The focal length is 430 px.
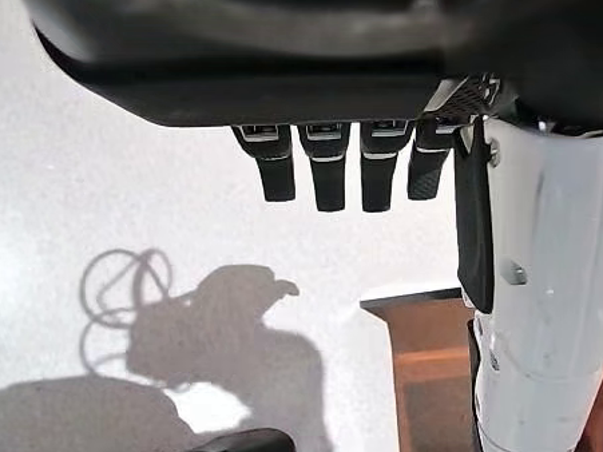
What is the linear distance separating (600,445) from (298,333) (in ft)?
1.624

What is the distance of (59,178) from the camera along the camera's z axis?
0.570 m

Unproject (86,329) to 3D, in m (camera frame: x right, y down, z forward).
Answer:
(-0.239, 0.117, 0.511)

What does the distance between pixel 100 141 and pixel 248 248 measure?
235mm

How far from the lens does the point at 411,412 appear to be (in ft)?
1.809

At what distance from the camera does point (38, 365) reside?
1.601 feet

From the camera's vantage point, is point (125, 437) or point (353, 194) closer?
point (125, 437)

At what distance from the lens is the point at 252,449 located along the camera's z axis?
18.36 inches

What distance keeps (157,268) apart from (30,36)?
371 millimetres

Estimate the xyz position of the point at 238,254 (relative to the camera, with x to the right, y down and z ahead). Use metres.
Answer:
(-0.082, 0.038, 0.584)

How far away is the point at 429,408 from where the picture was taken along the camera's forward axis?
55.9cm

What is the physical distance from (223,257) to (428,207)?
13.09 inches

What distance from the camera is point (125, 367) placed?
50.5 centimetres

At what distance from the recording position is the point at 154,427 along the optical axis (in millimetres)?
488

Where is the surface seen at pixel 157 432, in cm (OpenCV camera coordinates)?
(-15.6, 22.6, 48.6)

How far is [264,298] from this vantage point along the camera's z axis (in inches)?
22.41

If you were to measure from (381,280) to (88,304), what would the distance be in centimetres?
37.0

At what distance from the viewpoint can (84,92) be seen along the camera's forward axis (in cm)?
62.1

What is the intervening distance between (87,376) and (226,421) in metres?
0.158
